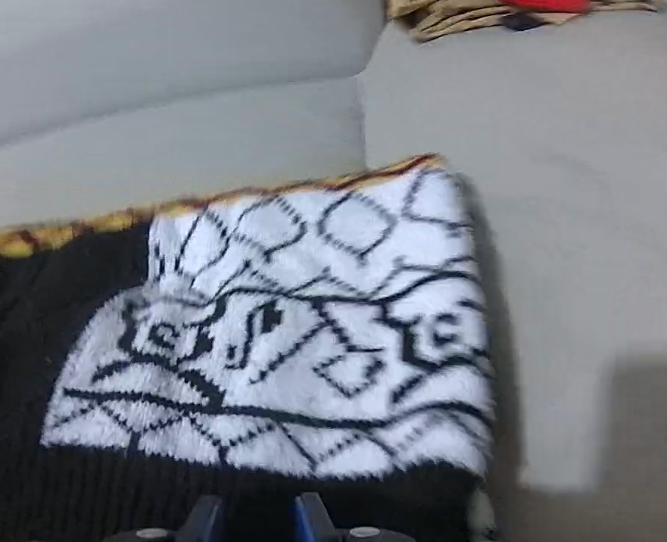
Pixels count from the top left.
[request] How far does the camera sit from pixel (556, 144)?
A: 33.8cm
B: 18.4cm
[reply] A: 33.8cm
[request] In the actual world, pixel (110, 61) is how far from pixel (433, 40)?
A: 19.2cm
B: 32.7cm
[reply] B: 32.7cm
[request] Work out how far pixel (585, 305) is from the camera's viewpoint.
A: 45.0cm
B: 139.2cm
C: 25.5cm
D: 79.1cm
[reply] C: 25.5cm
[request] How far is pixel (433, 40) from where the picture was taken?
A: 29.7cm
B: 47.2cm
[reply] B: 47.2cm
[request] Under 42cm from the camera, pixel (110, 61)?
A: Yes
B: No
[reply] B: No
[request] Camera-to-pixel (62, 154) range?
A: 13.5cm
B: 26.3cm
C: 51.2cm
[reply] C: 51.2cm
